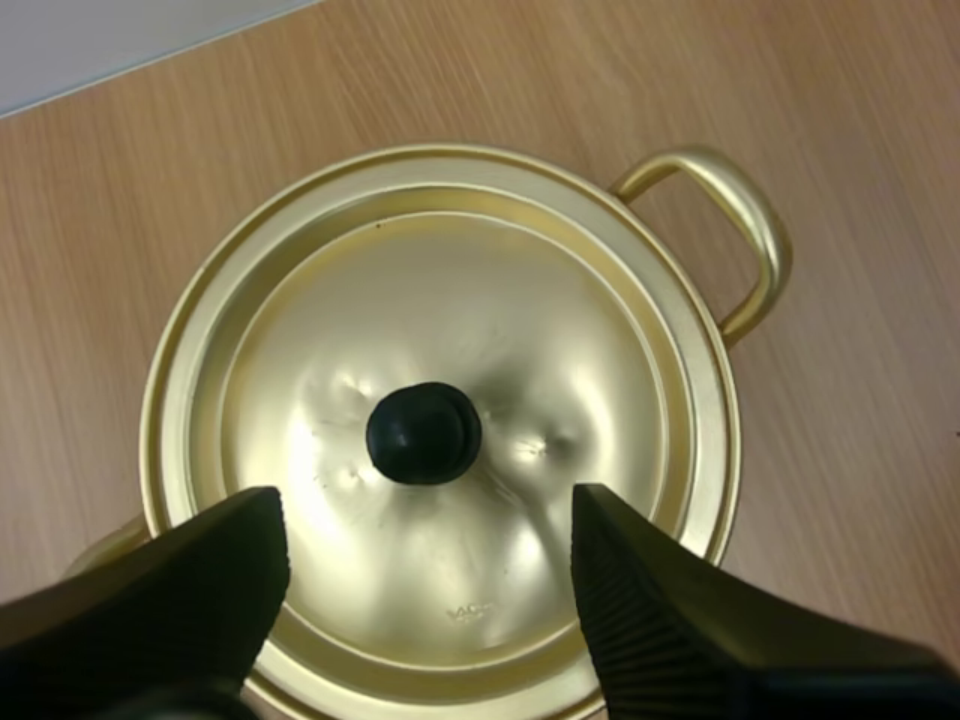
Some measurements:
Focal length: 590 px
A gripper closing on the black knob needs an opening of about 30 mm.
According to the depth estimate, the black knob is 138 mm from the camera.
